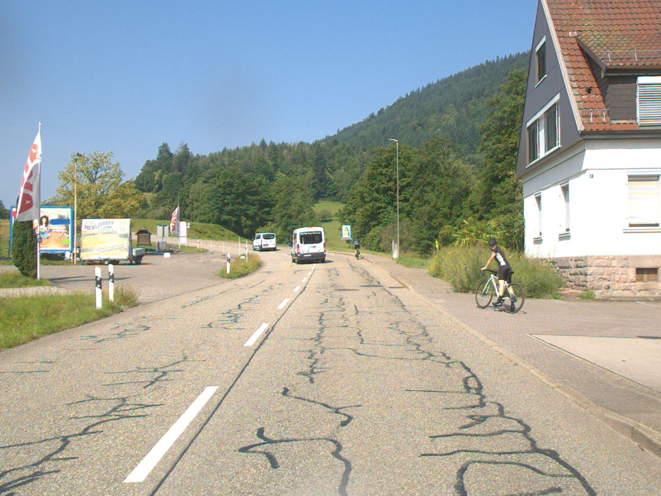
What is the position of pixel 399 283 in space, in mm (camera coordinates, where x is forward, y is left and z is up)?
(24286, -2406, -1169)

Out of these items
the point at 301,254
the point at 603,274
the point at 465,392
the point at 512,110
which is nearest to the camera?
the point at 465,392

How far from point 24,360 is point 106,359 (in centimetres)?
123

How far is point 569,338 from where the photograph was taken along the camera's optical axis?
11.0 m

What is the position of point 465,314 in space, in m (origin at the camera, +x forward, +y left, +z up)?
(14.31, -2.80, -1.31)

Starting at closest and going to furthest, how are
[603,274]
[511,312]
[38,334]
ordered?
[38,334]
[511,312]
[603,274]

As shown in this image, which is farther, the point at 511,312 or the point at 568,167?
the point at 568,167

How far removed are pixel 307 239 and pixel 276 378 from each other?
39630 millimetres

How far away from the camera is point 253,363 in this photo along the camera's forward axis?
351 inches

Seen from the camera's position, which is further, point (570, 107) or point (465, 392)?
point (570, 107)

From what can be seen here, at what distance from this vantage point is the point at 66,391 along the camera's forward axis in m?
7.56

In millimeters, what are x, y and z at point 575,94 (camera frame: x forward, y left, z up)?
(21970, -7834, 4670)

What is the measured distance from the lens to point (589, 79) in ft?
73.5

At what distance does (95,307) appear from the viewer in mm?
15804

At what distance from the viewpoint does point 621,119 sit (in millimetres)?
21125

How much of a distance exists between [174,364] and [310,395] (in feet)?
8.46

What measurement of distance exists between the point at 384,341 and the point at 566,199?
623 inches

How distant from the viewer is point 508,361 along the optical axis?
9010mm

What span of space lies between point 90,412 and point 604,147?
1800cm

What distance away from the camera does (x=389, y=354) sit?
958 centimetres

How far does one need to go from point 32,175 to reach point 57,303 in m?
10.3

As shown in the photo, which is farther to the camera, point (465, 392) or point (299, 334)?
point (299, 334)

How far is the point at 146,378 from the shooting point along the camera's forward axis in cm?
806
